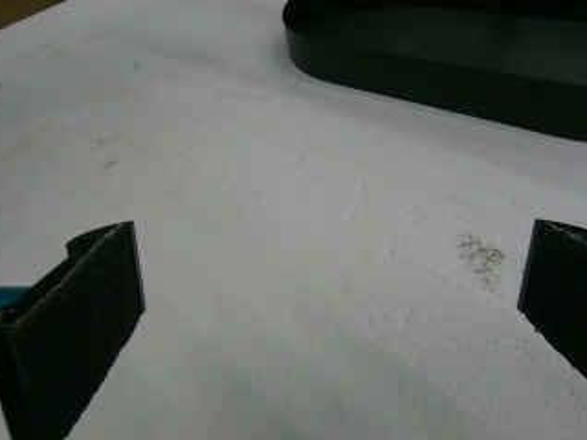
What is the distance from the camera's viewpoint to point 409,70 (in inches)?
9.31

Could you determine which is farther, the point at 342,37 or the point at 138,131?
the point at 342,37

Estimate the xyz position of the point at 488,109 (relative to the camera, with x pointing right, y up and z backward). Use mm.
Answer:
(108, 62, -222)

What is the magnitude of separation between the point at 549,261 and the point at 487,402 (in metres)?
0.070

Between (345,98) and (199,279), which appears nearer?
(199,279)

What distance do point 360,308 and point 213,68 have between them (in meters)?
0.251

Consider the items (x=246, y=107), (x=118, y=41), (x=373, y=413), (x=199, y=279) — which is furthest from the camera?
(x=118, y=41)

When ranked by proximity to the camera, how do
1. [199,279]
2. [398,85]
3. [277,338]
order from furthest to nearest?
[398,85], [199,279], [277,338]

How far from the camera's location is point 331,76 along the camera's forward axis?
0.908ft

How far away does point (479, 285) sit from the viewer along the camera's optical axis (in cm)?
15.8

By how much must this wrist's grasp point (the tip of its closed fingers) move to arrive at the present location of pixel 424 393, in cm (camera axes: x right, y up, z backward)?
(3.7, -5.2, -2.2)

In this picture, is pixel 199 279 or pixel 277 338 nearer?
pixel 277 338

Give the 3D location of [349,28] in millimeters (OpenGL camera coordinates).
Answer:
(47, 162, -337)

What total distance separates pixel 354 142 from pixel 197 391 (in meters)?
0.155

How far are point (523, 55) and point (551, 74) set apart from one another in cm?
2.8

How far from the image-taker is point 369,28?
33.1 centimetres

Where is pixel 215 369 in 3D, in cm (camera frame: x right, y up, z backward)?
(-3.0, -5.7, -15.2)

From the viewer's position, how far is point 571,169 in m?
0.191

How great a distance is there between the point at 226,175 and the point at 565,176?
6.79 inches

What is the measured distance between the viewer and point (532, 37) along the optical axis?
10.96 inches

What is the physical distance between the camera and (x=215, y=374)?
0.151 m

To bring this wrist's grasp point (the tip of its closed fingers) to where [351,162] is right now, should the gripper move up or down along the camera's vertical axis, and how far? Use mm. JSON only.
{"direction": "up", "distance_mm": 38}

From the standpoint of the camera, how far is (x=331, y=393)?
0.457 feet

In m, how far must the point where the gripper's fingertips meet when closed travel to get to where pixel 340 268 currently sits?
0.065

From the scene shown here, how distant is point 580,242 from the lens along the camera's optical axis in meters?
0.075

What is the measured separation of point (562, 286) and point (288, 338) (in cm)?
10.0

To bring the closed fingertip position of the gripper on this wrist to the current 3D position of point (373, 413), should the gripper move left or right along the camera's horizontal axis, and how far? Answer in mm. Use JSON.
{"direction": "right", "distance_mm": 19}
